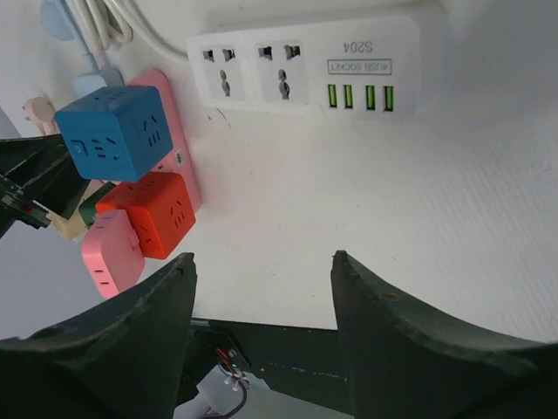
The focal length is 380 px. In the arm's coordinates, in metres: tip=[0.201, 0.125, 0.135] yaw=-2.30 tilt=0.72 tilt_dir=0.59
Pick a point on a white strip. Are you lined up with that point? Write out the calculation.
White strip: at (307, 60)
Going straight down, the gripper lands at: (398, 133)
Offset right in the picture ≈ -0.047 m
Offset up in the picture ≈ 0.039 m
Picture right, in the arm's axes = (cos(yaw), sin(yaw)) = (cos(-2.30), sin(-2.30)) = (-0.666, -0.746)
Picture up, in the arm's axes = (-sin(yaw), cos(yaw)) = (0.746, -0.666)
Move = offset right × picture right + offset up × picture up = -0.047 × (-0.666, -0.746) + 0.039 × (0.746, -0.666) = (0.060, 0.009) m
Target = tip + move = (0.201, 0.125) + (0.060, 0.009) = (0.261, 0.134) m
Distance to move = √(0.060² + 0.009²) = 0.061 m
Lined up (within 0.02 m)? 0.061 ≥ 0.02, so no
